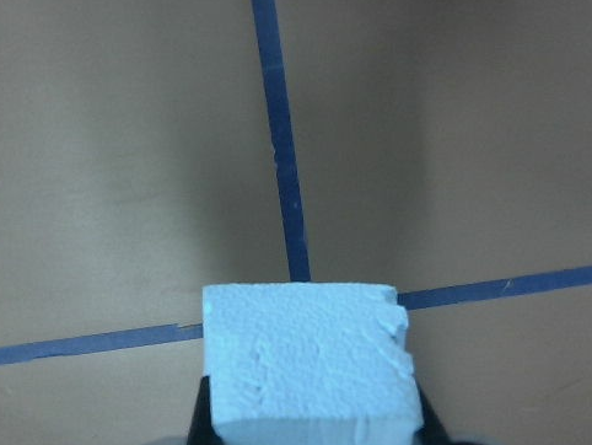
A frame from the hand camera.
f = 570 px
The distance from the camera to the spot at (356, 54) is 24.9 centimetres.
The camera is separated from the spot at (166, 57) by 24.3 centimetres.
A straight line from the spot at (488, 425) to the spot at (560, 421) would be 3.9 centimetres long.
